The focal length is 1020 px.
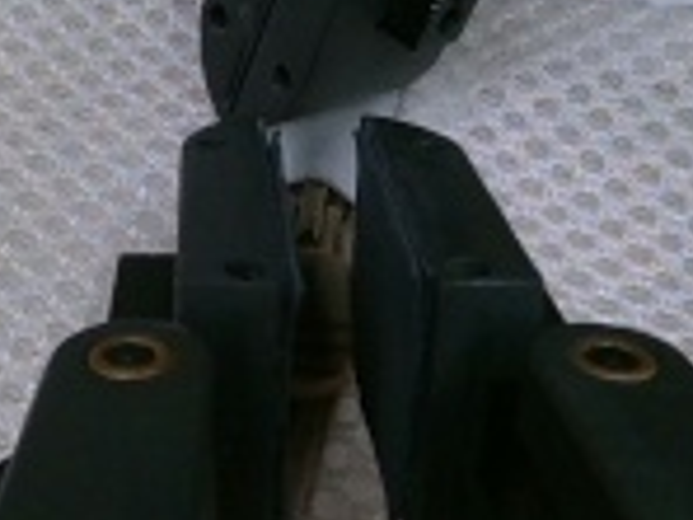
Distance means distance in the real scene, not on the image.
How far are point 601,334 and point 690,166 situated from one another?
0.187 feet

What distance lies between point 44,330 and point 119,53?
3.6cm

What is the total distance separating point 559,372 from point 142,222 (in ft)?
0.200

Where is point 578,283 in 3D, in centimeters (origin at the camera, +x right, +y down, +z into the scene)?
(2.5, 0.2, 11.6)

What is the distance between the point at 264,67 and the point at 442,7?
19 millimetres

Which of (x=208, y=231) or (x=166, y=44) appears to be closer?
(x=208, y=231)

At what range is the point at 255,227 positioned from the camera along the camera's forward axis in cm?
7.4

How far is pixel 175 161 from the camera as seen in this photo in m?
0.118

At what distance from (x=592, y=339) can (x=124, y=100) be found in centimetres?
7.0

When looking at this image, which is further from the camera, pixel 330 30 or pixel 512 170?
pixel 512 170

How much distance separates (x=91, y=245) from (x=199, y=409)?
0.056m

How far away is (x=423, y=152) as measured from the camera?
88mm

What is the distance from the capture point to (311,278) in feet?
0.330

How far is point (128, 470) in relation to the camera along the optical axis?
0.184 ft

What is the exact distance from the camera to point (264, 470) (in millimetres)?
73

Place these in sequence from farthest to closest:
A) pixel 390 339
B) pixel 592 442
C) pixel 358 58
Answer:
1. pixel 358 58
2. pixel 390 339
3. pixel 592 442

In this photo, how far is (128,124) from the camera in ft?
0.389

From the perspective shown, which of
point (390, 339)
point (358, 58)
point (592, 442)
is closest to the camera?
point (592, 442)

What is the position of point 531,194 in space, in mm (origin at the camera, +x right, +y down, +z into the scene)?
(21, -8, 119)

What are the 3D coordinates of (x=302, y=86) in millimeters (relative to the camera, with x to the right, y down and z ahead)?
(-5, -18, 102)

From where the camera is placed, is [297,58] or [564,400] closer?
[564,400]

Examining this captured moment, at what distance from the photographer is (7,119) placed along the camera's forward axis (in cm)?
11.7

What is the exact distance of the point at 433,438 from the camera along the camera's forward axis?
0.074 m
